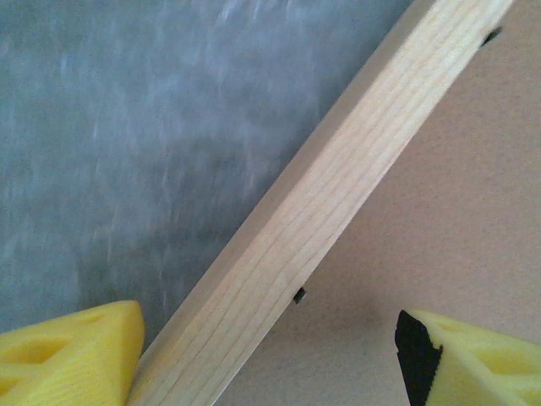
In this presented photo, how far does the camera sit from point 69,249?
99mm

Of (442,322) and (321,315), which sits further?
(321,315)

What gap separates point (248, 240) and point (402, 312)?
0.149 ft

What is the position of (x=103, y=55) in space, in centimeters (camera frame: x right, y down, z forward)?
(-4.7, -4.3, 9.6)

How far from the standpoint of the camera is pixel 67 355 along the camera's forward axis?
2.64 inches

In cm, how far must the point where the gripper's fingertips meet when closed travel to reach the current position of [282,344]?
2.6

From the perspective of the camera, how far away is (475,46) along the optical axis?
93 mm

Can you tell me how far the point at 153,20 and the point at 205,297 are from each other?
81 mm

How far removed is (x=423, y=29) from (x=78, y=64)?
0.097 metres

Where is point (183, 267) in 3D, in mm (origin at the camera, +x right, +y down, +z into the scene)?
(-26, 20, 106)

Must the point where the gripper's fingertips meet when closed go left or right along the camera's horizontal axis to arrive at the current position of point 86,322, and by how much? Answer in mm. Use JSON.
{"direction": "left", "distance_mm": 46}

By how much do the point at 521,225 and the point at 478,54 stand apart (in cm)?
6.8

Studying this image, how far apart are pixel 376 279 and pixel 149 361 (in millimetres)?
79

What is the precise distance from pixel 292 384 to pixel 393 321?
4.3 centimetres

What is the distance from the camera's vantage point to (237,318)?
0.085m

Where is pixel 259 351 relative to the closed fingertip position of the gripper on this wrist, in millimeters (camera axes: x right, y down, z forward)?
(-3, 16, 20)

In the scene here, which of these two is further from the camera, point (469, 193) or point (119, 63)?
point (469, 193)

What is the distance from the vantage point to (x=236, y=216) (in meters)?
0.108

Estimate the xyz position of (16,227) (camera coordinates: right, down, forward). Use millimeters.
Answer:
(-72, 7, 95)

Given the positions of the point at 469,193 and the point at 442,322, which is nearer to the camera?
the point at 442,322

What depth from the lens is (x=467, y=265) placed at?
4.99 inches

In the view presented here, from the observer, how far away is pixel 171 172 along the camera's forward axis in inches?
4.03

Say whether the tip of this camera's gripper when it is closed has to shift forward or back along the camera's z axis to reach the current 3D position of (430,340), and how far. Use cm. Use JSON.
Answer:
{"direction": "back", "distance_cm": 1.9}

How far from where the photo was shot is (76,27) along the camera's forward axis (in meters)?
0.094

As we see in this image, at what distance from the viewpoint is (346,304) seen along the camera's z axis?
118mm

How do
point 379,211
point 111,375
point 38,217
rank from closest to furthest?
point 111,375, point 38,217, point 379,211

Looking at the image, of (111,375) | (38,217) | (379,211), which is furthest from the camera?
(379,211)
